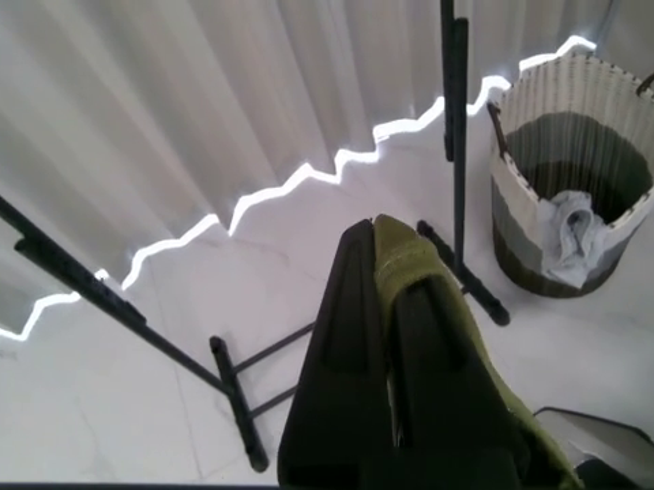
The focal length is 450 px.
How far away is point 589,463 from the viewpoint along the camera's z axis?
2.345 ft

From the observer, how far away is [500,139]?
87.2 cm

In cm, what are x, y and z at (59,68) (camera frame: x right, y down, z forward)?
(-62.6, -41.4, 104.1)

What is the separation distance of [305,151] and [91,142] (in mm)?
651

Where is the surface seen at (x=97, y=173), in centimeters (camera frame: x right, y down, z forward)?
(-65.6, -20.5, 127.8)

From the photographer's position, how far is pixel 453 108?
0.813 m

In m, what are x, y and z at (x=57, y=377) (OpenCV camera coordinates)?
(-0.820, 0.407, 1.355)

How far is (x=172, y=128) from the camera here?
126.9cm

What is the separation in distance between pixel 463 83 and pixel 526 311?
66.0 cm

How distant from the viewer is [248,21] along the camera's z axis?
1146mm

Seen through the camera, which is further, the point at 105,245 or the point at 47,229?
the point at 105,245

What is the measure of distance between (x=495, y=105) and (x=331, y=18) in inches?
21.77

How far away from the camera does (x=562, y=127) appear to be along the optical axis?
114.8 centimetres

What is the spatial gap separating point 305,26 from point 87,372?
1200 millimetres

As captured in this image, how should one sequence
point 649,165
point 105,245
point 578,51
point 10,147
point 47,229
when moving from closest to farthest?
point 649,165 → point 10,147 → point 47,229 → point 105,245 → point 578,51

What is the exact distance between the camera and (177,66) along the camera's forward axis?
115.8cm

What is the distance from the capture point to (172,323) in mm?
1381

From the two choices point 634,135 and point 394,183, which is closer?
point 634,135

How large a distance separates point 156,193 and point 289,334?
2.010 feet

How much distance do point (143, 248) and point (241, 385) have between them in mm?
635

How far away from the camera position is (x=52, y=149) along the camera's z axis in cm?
117.3

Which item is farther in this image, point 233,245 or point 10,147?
point 233,245

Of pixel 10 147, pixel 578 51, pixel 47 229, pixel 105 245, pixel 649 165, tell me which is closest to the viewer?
pixel 649 165
